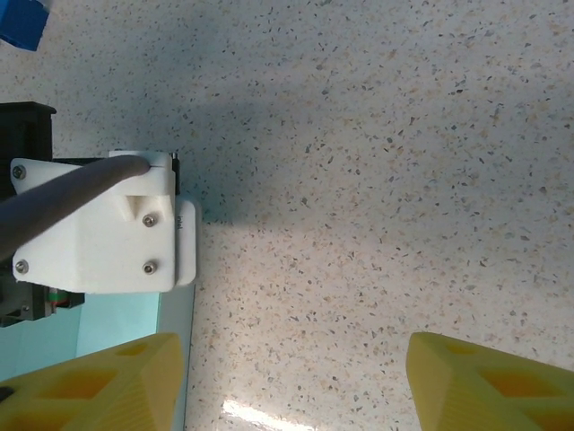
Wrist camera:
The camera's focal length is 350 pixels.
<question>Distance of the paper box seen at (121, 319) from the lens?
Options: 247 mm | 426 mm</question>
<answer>247 mm</answer>
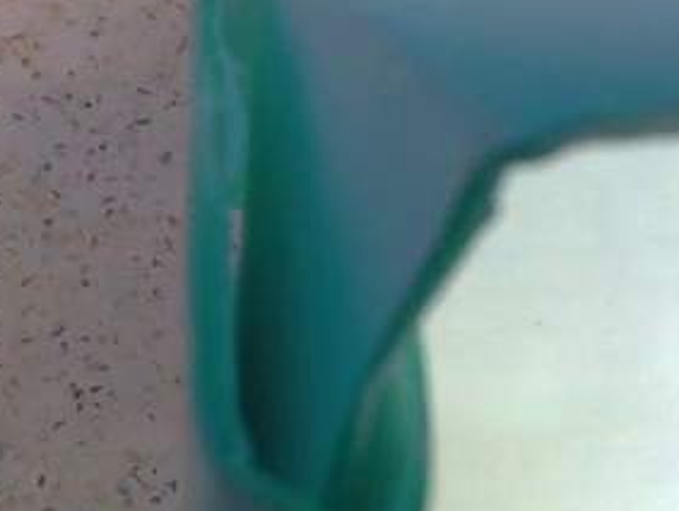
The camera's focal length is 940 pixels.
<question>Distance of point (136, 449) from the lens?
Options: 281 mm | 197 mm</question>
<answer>197 mm</answer>
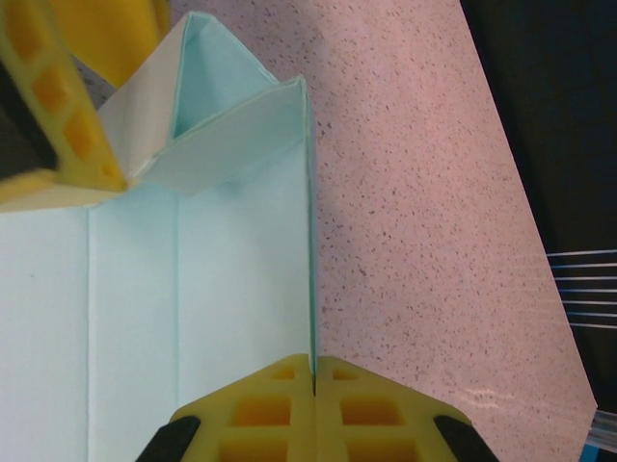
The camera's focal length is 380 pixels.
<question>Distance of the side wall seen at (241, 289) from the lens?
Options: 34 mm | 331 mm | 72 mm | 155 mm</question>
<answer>155 mm</answer>
